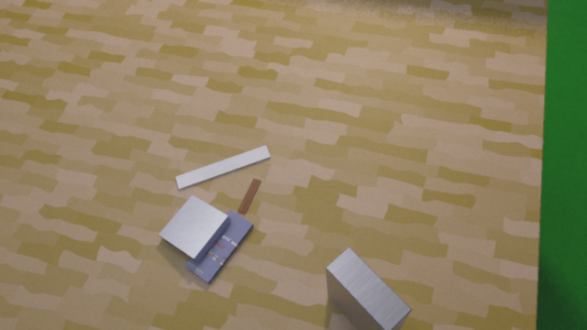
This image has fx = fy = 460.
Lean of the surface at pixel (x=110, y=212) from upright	90°
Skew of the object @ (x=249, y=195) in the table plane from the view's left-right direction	68°
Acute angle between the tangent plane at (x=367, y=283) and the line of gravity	90°
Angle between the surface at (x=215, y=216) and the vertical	81°
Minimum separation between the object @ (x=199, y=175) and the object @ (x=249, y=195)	3 cm
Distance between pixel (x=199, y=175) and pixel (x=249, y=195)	10 cm
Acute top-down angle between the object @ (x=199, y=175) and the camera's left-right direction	20°
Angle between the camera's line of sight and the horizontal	60°
